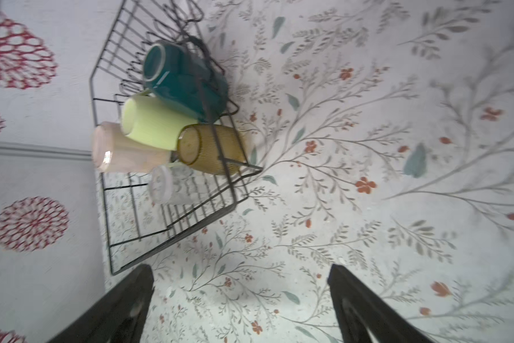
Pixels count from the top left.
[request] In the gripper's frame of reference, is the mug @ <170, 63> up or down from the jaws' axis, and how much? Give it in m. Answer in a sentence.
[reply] It's 0.088 metres up.
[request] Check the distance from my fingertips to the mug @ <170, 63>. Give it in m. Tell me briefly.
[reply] 0.233 metres, roughly.
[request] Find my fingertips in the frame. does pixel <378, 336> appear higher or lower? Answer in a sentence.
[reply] Pixel <378, 336> is lower in the frame.
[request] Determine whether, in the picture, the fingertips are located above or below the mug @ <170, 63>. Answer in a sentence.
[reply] The fingertips appear below the mug @ <170, 63> in the picture.
